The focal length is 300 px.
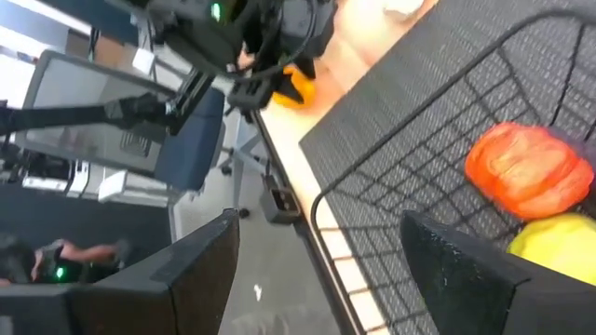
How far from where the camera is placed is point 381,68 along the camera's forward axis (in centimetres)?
39.8

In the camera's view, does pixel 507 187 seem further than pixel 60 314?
Yes

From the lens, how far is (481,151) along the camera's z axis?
0.236 m

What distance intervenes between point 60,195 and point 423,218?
8.094 feet

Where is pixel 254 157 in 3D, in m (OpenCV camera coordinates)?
(-0.230, -0.067, 1.727)

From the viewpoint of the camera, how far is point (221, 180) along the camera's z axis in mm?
2073

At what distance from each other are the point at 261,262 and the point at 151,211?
3.806 feet

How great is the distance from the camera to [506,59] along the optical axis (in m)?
0.298

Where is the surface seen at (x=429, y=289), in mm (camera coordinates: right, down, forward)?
(40, 36, 88)

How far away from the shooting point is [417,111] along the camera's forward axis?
8.56 inches

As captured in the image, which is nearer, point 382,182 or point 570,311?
point 570,311

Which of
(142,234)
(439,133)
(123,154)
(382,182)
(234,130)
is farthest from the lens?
(142,234)

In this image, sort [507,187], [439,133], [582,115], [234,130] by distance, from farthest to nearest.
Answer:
[234,130]
[439,133]
[582,115]
[507,187]

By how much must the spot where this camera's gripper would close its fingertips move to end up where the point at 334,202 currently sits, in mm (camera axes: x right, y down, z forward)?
(42, 25, 295)

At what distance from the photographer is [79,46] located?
450.2 cm

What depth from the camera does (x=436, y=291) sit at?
8.5 cm

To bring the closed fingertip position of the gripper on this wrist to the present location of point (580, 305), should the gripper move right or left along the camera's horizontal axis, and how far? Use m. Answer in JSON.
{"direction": "right", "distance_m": 0.035}

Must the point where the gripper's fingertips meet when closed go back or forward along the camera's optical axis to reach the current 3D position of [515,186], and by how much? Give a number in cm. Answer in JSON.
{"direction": "forward", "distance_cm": 10.3}

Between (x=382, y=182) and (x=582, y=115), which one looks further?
(x=382, y=182)

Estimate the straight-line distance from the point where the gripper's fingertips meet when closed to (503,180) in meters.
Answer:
0.178

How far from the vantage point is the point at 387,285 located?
0.325 metres

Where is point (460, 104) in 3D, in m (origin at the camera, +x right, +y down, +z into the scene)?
(0.175, -0.069, 0.318)

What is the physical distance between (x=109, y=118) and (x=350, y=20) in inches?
22.14

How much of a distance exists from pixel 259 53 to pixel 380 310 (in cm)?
31.4

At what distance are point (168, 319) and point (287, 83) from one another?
0.405 meters

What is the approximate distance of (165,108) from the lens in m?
0.760

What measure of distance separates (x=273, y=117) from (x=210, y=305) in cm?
47.8
